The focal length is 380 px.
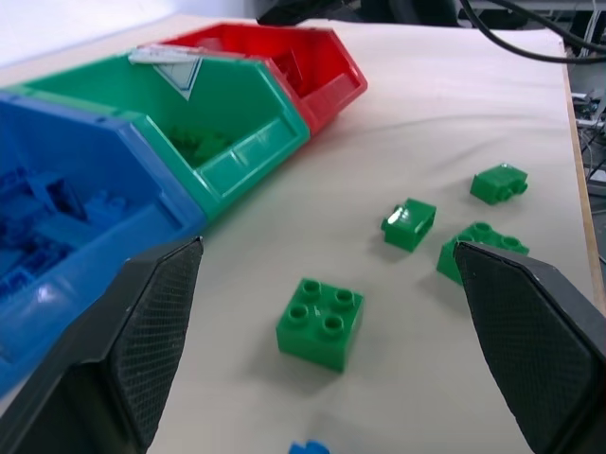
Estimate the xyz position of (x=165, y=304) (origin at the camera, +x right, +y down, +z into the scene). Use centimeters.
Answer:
(-2.8, 1.5, 7.5)

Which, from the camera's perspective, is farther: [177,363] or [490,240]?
[490,240]

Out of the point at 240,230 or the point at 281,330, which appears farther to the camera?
the point at 240,230

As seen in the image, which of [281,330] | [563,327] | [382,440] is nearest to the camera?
[563,327]

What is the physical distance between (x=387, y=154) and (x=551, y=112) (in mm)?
186

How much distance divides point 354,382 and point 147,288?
11.8cm

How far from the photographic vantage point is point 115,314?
2.46 inches

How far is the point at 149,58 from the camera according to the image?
0.980 feet

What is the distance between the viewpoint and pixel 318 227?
0.799 ft

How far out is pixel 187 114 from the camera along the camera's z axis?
326 millimetres

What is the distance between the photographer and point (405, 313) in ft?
0.613

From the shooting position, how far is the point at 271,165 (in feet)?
0.831

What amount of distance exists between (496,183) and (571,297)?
0.669 feet

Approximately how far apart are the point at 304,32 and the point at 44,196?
0.886ft

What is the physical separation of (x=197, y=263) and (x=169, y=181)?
0.112m

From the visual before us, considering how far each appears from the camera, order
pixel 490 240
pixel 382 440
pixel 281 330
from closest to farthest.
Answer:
pixel 382 440 < pixel 281 330 < pixel 490 240

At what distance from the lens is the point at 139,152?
0.624ft

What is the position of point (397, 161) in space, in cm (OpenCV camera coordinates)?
(7.7, -5.5, 30.4)

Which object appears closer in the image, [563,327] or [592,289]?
[563,327]

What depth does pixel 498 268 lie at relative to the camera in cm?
8.3

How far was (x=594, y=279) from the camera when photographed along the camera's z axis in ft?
0.639

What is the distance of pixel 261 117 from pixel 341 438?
230 millimetres

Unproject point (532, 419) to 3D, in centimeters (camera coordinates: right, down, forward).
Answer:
(4.4, 3.6, 7.0)
